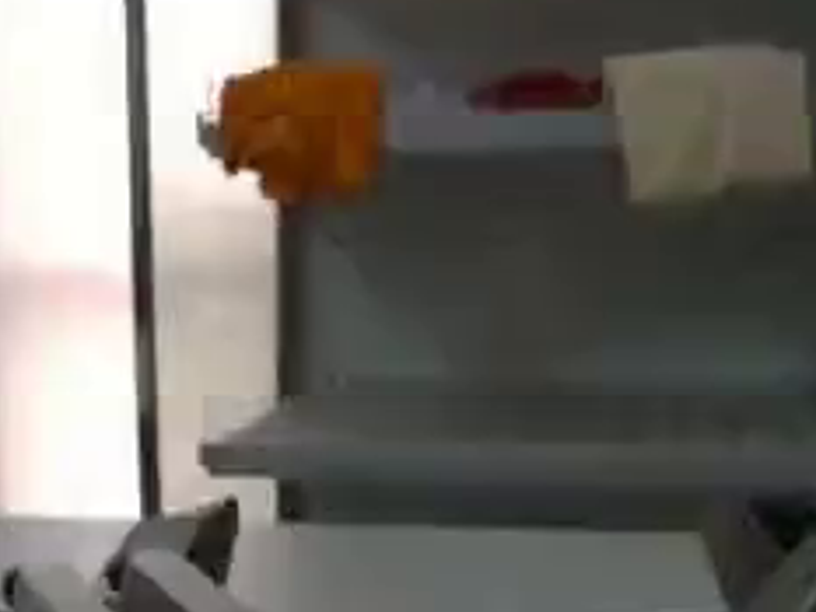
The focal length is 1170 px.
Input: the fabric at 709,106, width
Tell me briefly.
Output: Maybe 0.20 metres.
